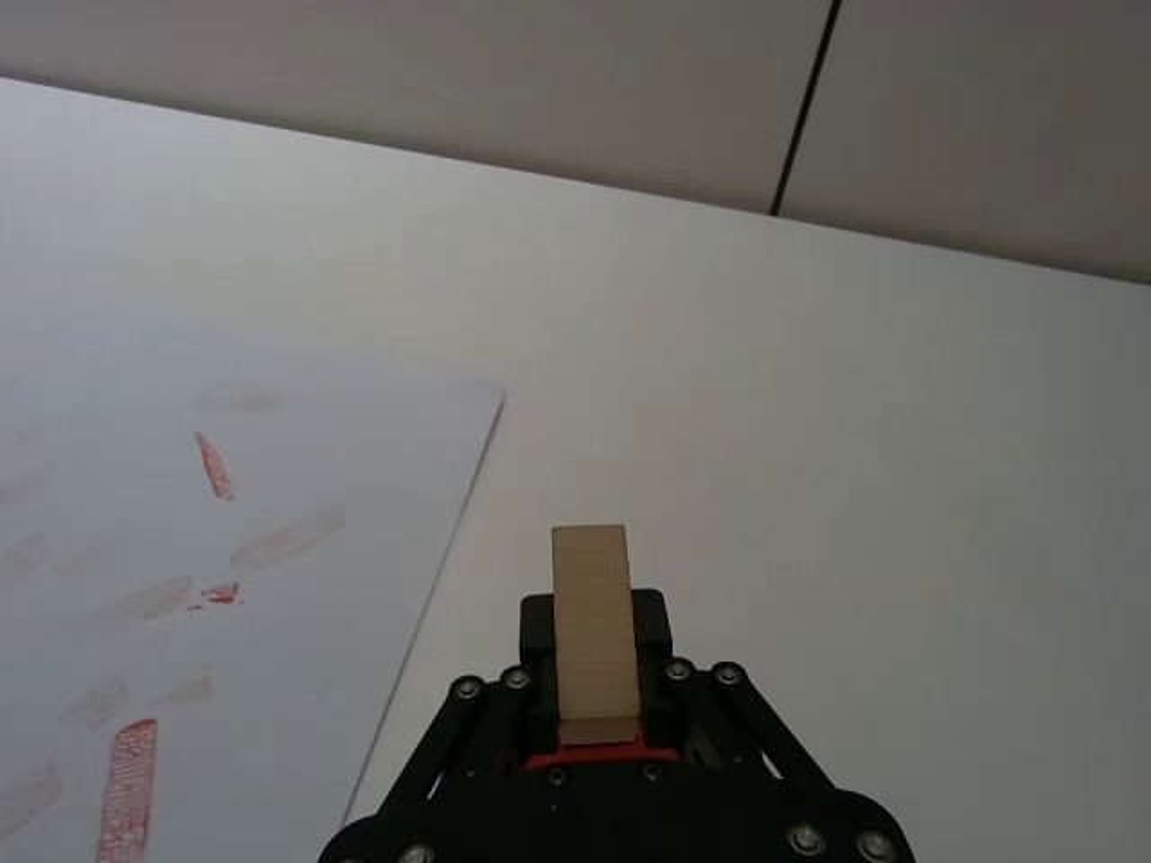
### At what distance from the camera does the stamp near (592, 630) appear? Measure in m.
0.159 m

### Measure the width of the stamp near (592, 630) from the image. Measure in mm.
18 mm

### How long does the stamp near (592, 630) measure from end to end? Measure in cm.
4.8 cm

